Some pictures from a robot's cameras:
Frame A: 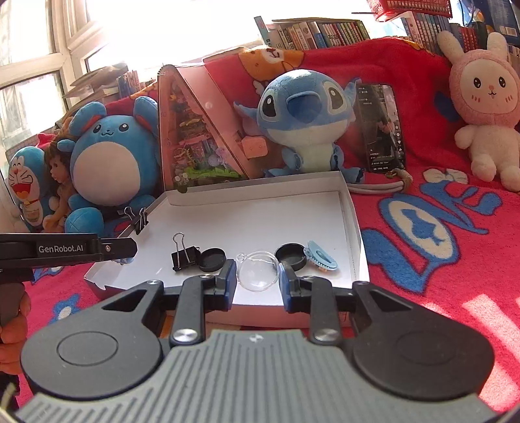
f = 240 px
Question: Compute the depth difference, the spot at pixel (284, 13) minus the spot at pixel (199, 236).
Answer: 77mm

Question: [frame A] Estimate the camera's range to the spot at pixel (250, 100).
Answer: 429mm

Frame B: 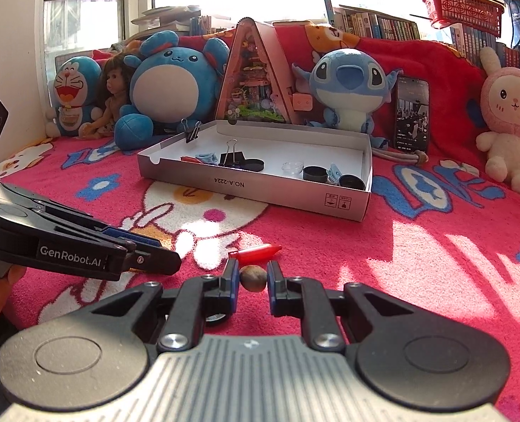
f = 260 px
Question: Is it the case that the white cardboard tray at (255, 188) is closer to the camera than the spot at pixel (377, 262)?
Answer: no

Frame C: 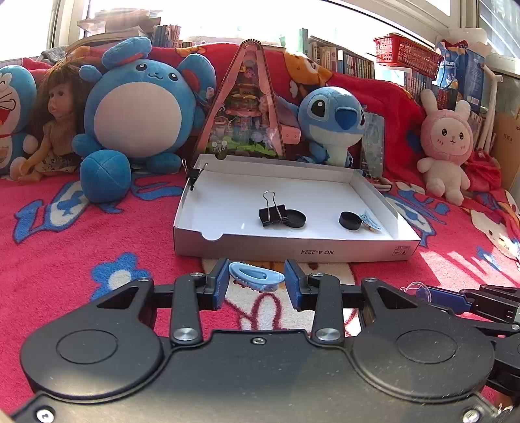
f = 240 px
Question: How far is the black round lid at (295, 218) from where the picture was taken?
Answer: 320mm

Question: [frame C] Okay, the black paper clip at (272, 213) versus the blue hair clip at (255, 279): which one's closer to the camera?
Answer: the blue hair clip

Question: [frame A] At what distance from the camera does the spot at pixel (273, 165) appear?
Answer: 403mm

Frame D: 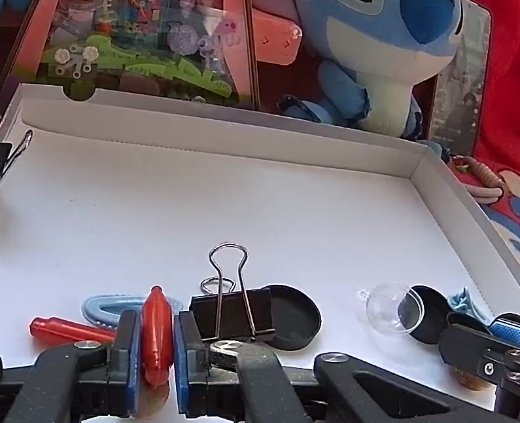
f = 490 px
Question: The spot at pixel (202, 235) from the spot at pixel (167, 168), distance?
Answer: 61mm

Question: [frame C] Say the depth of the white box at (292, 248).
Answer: 244mm

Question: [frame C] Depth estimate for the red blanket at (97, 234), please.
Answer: 240mm

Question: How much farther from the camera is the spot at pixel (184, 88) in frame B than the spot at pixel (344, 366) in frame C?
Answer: 431mm

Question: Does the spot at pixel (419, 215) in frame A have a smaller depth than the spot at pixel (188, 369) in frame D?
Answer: no

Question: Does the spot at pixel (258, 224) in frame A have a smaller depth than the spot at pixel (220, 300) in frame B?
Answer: no

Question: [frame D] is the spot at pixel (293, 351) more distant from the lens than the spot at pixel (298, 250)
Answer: no

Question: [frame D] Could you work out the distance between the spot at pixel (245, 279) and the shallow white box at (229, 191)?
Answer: 72mm

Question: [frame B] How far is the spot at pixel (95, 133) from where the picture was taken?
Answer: 578mm

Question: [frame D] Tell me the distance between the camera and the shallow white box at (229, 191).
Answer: 295mm

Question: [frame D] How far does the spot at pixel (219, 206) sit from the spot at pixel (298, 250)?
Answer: 52mm

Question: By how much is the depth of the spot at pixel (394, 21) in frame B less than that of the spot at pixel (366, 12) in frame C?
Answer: 107mm

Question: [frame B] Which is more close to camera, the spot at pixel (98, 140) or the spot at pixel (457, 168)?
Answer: the spot at pixel (457, 168)

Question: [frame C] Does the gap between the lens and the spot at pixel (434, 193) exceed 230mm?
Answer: yes

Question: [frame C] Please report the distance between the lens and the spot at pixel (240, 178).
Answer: 419mm

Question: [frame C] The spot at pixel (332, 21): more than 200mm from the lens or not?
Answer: yes

